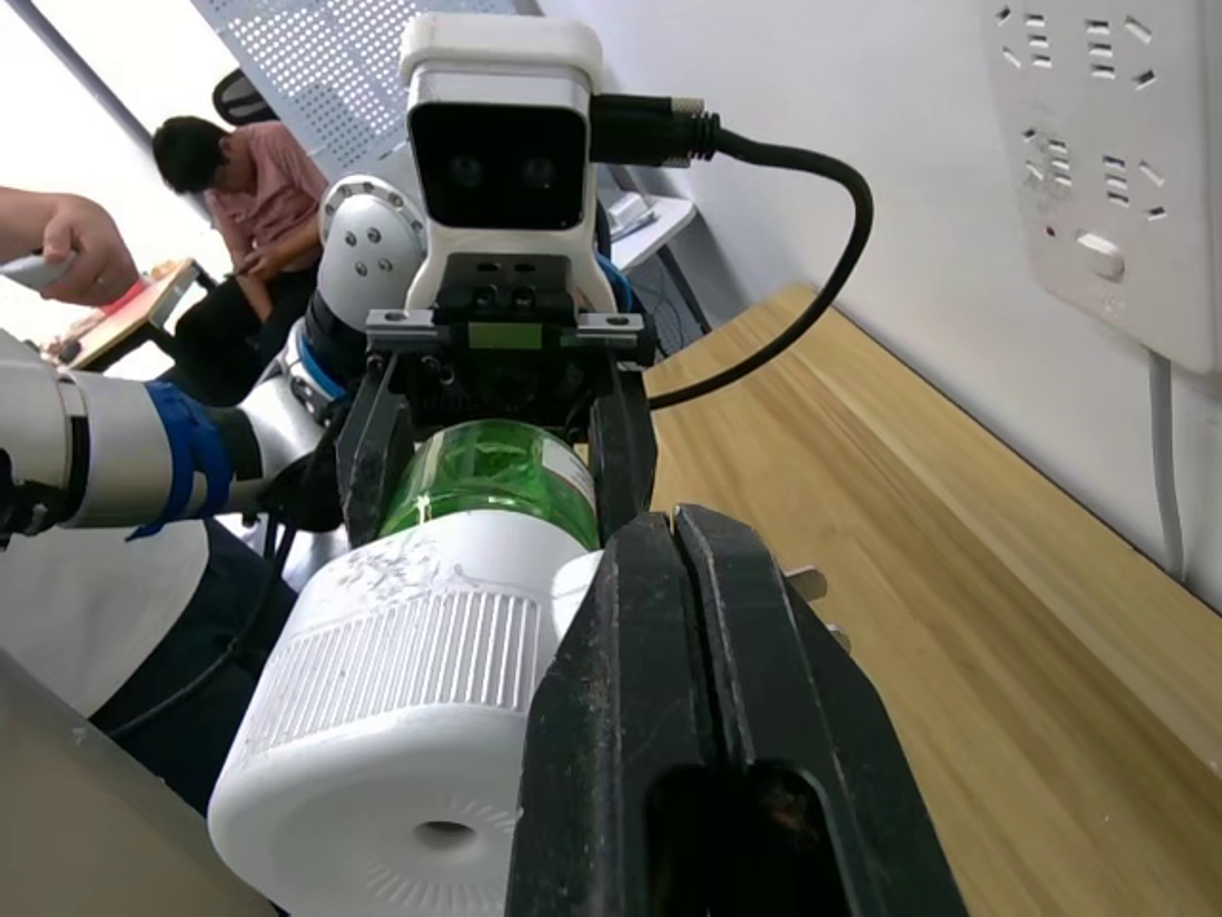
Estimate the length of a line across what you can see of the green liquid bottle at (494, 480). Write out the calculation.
Real size ≈ 4.0 cm
Endpoints: (405, 475), (592, 487)
Size in the image = sqrt((592 - 405)^2 + (487 - 475)^2) = 187 px
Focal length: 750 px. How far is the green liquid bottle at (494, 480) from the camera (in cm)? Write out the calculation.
Depth = focal length * real size / size in the image = 750 * 4.0 / 187 = 16.0 cm
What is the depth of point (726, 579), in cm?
7.4
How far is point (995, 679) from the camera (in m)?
0.385
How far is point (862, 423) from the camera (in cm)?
56.0
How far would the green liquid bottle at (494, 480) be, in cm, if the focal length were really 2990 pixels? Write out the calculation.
Depth = focal length * real size / size in the image = 2990 * 4.0 / 187 = 64.0 cm
